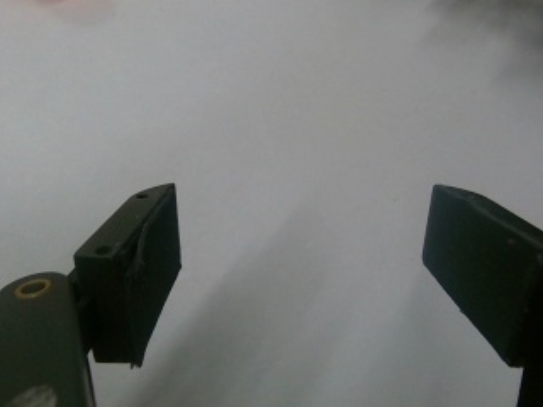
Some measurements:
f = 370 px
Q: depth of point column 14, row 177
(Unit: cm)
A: Looks like 15.3cm.
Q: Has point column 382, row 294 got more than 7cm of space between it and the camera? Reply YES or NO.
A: YES.
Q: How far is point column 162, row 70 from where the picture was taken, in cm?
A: Point column 162, row 70 sits about 20.3cm away.
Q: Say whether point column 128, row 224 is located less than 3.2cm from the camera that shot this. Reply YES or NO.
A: NO.
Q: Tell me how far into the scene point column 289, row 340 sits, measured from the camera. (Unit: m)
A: I'd say 0.132m.
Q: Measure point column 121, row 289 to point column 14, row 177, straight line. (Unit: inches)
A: Around 4.8in, point to point.
